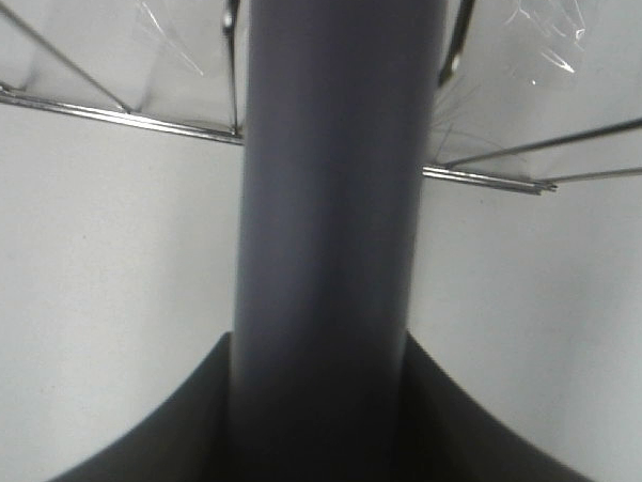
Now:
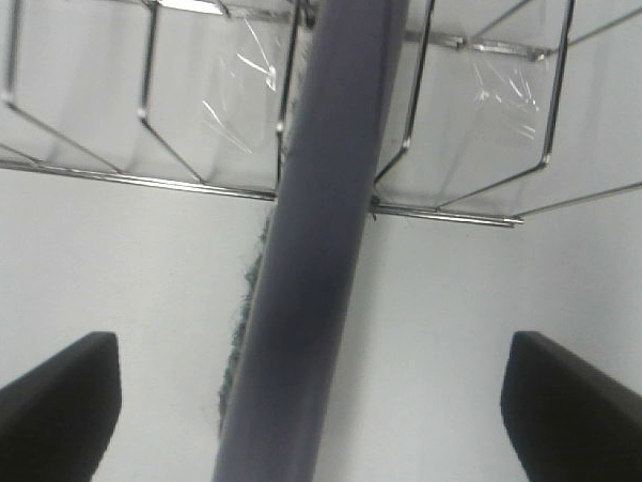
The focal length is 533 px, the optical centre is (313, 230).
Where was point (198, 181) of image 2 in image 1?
[121, 109]
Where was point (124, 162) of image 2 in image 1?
[16, 76]
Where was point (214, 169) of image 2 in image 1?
[147, 94]
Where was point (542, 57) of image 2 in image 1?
out of view
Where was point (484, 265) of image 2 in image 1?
[498, 241]
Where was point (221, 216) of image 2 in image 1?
[158, 161]
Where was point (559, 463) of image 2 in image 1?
on the gripper
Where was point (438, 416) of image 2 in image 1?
hidden
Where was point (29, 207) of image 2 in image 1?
out of view
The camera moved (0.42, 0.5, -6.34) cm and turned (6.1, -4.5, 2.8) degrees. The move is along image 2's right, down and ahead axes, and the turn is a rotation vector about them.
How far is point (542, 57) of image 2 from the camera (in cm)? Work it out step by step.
In image 1: out of view, so can't triangulate
Depth by eye ≈ 25.5 cm
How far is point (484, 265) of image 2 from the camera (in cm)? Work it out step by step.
In image 1: (498, 241)
Lens distortion: small
Without the rotation = (498, 241) rotated by (-6.1, 4.5, -2.8) degrees = (550, 289)
Disparity in x = 550 - 484 = 66 px
Pixels from centre = 550 - 313 = 237 px
Depth = (focal length * move right - pixels from centre * move ahead) / disparity = (533 * 0.42 - 237 * (-6.34)) / 66 = (223.86 - (-1502.58)) / 66 = 1726.44 / 66 = 26.2 cm
